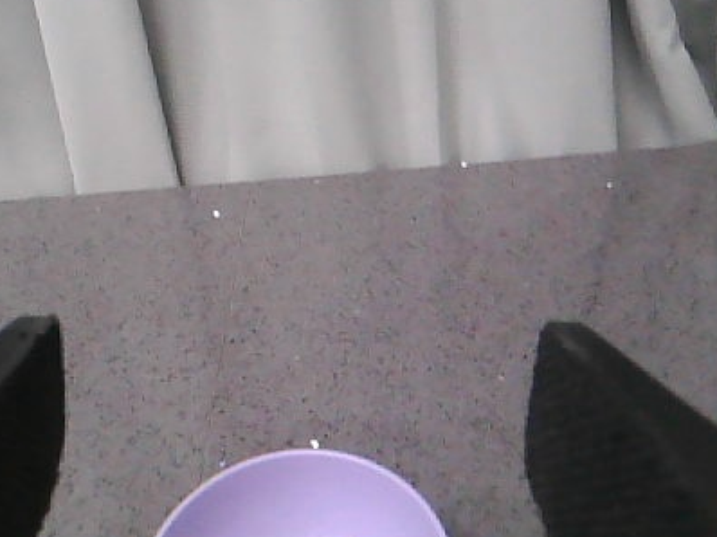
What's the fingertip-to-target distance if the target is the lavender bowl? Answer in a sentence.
The distance from the fingertips to the lavender bowl is 34.1 centimeters.
